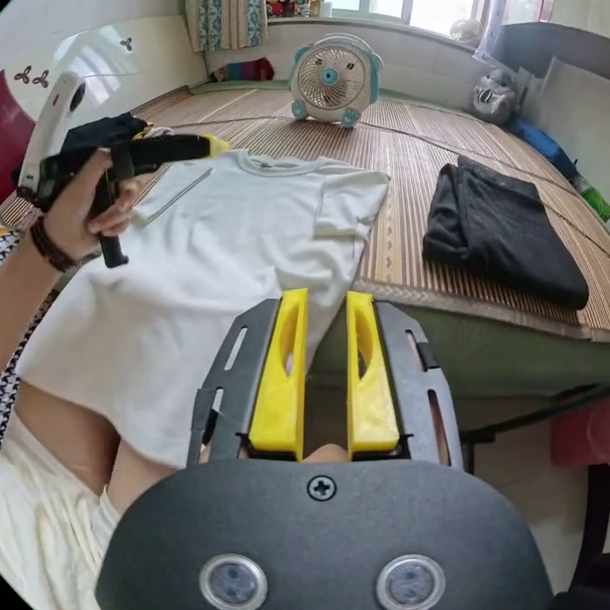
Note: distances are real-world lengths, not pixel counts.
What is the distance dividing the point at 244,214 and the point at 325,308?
0.24 meters

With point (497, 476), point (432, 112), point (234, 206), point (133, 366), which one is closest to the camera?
point (133, 366)

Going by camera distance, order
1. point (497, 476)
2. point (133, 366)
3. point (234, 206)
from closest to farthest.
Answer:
1. point (133, 366)
2. point (234, 206)
3. point (497, 476)

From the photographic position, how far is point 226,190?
0.46m

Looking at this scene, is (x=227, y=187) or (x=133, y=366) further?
(x=227, y=187)

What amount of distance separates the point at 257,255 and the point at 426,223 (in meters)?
0.30

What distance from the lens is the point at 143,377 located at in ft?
0.66

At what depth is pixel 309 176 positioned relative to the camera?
0.48 metres

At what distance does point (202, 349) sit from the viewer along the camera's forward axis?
8.31 inches

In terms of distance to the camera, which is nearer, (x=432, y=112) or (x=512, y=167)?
(x=512, y=167)

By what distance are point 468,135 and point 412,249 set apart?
2.871 ft

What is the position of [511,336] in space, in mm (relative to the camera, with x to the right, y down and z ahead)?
(308, 49, 284)

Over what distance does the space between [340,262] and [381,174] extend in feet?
0.89

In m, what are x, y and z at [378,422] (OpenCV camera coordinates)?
(0.020, 0.033, 0.063)

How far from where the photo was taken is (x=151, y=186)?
1.550 ft

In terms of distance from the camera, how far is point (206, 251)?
37.3cm

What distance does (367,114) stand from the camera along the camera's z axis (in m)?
0.79

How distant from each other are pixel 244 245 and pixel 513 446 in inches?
39.91

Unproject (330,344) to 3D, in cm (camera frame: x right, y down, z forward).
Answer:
(3.4, 5.5, 33.8)

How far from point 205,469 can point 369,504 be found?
3.8cm

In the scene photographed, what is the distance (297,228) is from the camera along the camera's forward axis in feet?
1.29

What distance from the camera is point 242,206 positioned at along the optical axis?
0.43m
